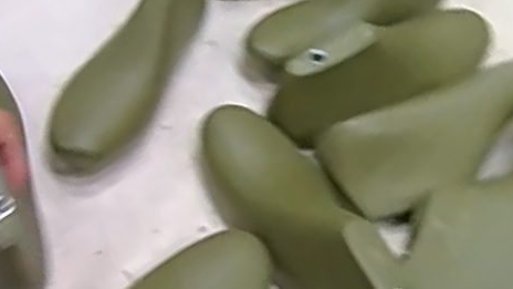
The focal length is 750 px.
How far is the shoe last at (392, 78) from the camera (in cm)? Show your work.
Edges: (268, 117), (484, 18)
Actual size ≈ 21.6 cm
Size in the image = sqrt((484 - 268)^2 + (117 - 18)^2) = 238 px
Distance from the camera = focal length * actual size / size in the image = 750 * 21.6 / 238 = 68.1 cm
